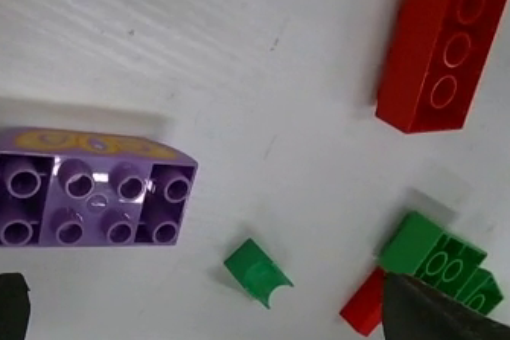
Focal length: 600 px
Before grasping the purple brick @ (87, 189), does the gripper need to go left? Yes
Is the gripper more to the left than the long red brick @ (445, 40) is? Yes
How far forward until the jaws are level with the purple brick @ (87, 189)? Around 3.5 cm
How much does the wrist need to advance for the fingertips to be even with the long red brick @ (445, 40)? Around 10.3 cm
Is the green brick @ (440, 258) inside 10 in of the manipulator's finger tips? Yes
